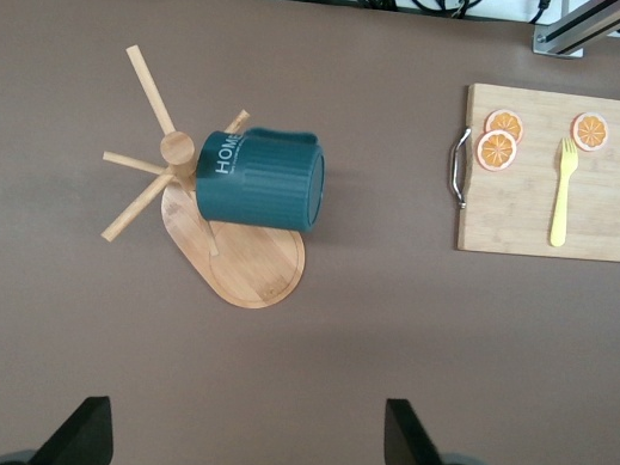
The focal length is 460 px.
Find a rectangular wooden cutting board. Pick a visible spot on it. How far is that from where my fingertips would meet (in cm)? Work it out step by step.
Where the fingertips would meet: at (248, 426), depth ≈ 16.4 cm
Rectangular wooden cutting board: at (505, 219), depth ≈ 66.3 cm
Ahead = object depth − fingertip depth = 66.3 − 16.4 = 49.9 cm
Right of the fingertips ≈ 33.9 cm
Down from the fingertips ≈ -10.8 cm
Straight-line distance = √(ahead² + right² + down²) = √(49.9² + 33.9² + (-10.8)²) = 61.3 cm
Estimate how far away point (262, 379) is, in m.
0.637
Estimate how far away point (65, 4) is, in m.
0.596
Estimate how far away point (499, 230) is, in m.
0.662
